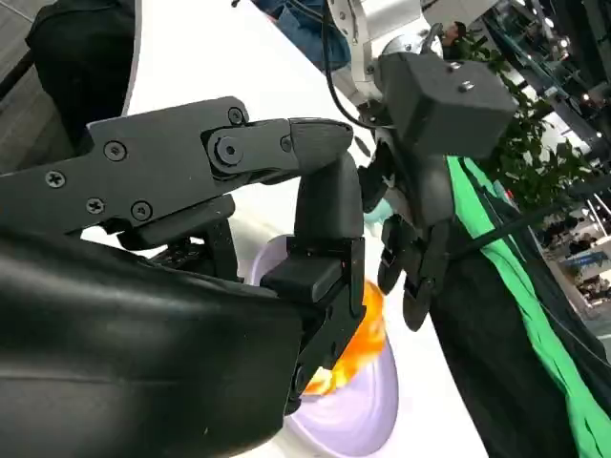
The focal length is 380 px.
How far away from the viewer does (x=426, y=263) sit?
0.25m

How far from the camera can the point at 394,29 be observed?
0.23 m

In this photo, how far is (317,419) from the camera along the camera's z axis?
9.81 inches

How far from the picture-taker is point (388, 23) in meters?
0.23

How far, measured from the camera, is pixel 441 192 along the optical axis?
233 mm

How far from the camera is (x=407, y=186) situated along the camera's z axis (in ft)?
0.78
